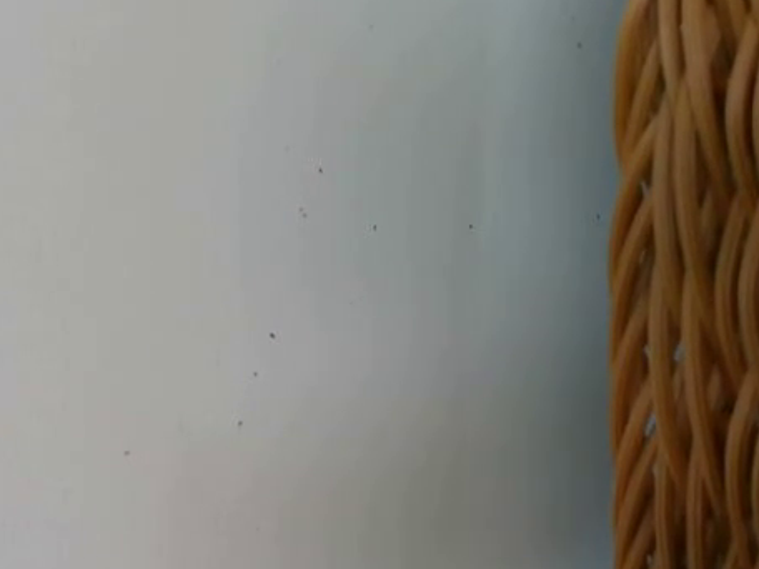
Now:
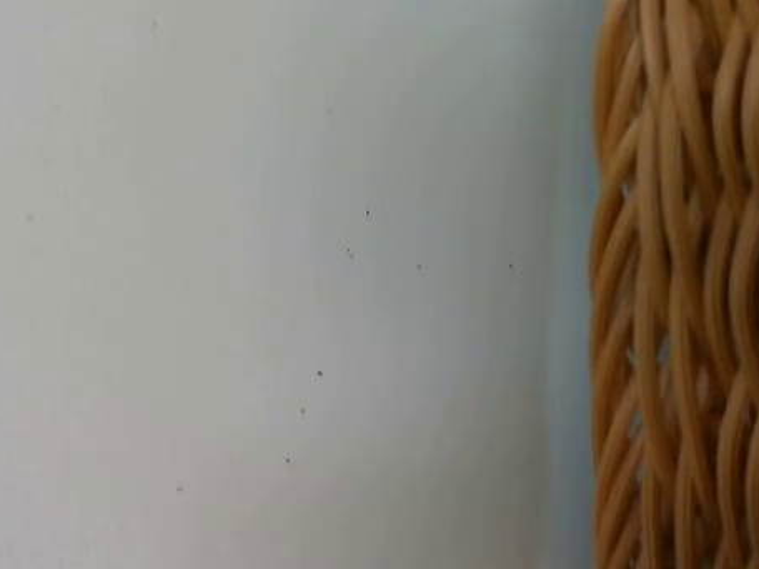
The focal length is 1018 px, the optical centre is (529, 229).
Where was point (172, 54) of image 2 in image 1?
[113, 2]
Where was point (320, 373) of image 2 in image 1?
[275, 336]
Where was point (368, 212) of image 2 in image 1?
[324, 170]
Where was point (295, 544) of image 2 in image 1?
[251, 510]
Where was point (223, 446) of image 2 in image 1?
[174, 410]
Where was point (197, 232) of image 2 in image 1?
[142, 189]
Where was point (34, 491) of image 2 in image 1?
out of view
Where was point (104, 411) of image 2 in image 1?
[46, 374]
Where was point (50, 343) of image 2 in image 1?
out of view
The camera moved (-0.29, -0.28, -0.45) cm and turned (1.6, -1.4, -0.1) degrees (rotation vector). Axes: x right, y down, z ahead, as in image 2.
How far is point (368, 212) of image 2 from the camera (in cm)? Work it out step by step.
Match in image 1: (324, 170)
Lens distortion: small
Without the rotation = (324, 170) rotated by (-1.6, 1.4, 0.1) degrees = (350, 198)
Shift in x = 350 - 368 = -18 px
Pixels from centre = 350 - 529 = -179 px
Depth = (focal length · move right - pixels from centre · move ahead) / shift = (1018 · (-0.29) - (-179) · (-0.45)) / (-18) = (-295.22 - 80.55) / (-18) = -375.77 / (-18) = 20.9 cm
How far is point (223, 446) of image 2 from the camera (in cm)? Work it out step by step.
Match in image 1: (174, 410)
Lens distortion: small
Without the rotation = (174, 410) rotated by (-1.6, 1.4, 0.1) degrees = (200, 437)
Shift in x = 200 - 223 = -23 px
Pixels from centre = 200 - 529 = -329 px
Depth = (focal length · move right - pixels from centre · move ahead) / shift = (1018 · (-0.29) - (-329) · (-0.45)) / (-23) = (-295.22 - 148.05) / (-23) = -443.27 / (-23) = 19.3 cm
